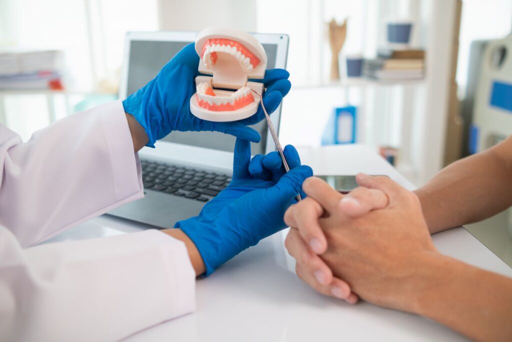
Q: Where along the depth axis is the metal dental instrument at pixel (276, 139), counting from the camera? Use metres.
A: 0.825 metres
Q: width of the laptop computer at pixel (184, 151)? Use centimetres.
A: 29.8 centimetres
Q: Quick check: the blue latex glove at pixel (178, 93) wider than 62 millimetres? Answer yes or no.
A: Yes
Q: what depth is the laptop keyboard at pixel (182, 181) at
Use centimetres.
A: 98.2 centimetres
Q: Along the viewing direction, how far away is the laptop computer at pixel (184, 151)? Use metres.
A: 1.097 metres
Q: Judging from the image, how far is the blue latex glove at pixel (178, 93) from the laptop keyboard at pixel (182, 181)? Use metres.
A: 0.156 metres
